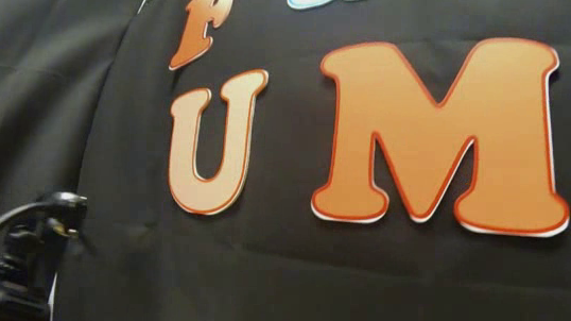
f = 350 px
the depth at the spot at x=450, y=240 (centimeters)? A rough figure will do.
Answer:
~37 cm
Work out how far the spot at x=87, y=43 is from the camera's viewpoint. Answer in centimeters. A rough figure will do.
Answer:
~86 cm
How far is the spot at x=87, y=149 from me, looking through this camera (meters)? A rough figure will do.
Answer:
~0.83 m
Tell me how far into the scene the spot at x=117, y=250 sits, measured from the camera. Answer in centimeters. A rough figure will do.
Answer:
~75 cm
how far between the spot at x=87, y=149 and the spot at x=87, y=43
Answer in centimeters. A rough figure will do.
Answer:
~38 cm
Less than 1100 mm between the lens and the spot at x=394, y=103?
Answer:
yes
